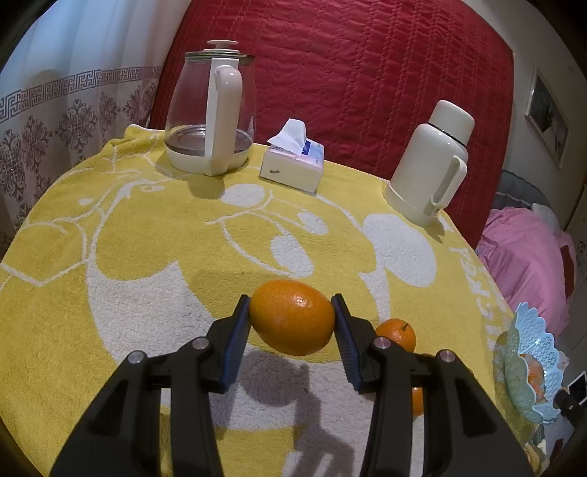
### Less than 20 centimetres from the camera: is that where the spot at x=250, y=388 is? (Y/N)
Y

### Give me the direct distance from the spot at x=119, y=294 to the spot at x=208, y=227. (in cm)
11.9 centimetres

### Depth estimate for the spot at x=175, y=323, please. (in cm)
14.8 centimetres

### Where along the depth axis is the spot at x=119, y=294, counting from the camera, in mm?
144 millimetres

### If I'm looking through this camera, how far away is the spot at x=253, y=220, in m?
0.258 metres

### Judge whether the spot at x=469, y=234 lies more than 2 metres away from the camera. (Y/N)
N

